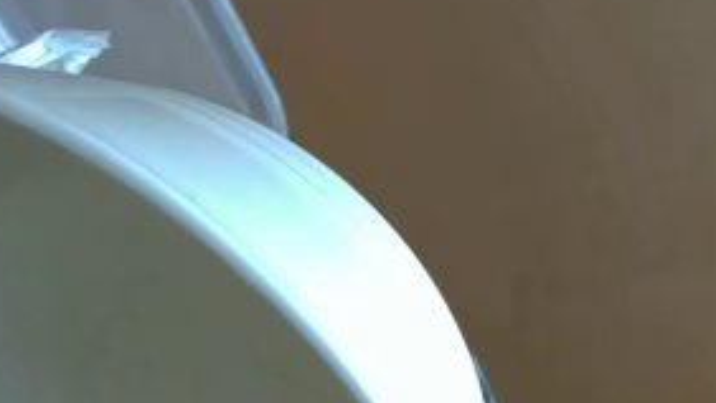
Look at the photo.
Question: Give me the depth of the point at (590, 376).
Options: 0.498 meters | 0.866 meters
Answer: 0.866 meters

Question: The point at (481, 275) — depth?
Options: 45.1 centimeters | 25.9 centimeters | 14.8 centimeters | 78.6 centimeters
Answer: 78.6 centimeters

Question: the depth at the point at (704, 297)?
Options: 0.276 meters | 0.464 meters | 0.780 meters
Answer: 0.780 meters

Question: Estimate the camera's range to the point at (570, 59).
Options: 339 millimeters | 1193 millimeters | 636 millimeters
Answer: 636 millimeters

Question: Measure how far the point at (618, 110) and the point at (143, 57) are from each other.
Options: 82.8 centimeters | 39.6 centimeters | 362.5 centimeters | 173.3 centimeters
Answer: 39.6 centimeters

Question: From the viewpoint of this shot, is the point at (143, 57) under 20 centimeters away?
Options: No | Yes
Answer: No

